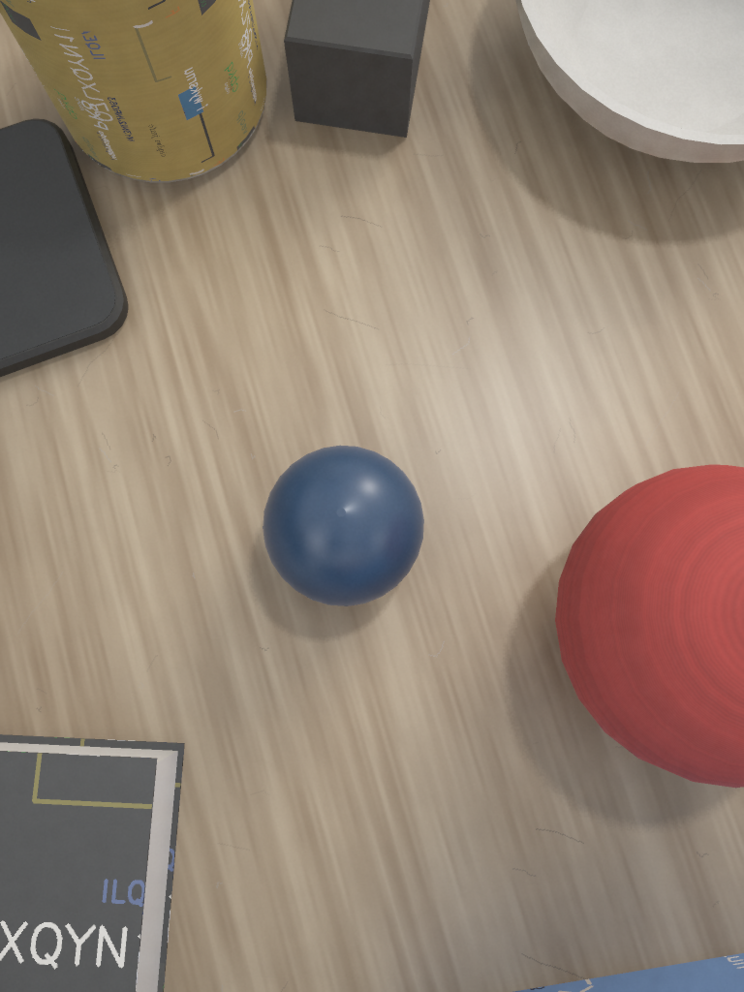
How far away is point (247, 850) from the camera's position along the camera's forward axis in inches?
8.61

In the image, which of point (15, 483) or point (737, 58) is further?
point (737, 58)

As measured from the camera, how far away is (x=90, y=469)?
0.238m

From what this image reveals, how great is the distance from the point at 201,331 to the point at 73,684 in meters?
0.111

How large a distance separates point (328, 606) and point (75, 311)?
116mm

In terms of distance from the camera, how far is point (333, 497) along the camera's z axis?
0.635 ft

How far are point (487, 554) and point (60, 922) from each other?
0.143 m

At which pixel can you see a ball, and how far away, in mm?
[343,525], 192 mm

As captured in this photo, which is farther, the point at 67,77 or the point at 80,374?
the point at 80,374

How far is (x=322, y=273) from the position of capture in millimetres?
250

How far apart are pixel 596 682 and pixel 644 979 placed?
89mm

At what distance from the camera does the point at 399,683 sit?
227 mm

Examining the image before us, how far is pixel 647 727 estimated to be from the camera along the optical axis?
6.84 inches

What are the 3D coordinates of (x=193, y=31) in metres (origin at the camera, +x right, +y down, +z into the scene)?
(-0.045, -0.116, 0.199)

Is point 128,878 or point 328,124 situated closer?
point 128,878

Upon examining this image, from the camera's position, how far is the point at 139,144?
231 mm

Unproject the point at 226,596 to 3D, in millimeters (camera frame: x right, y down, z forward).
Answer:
(-42, 29, 231)

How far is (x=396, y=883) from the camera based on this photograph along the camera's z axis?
0.713 ft
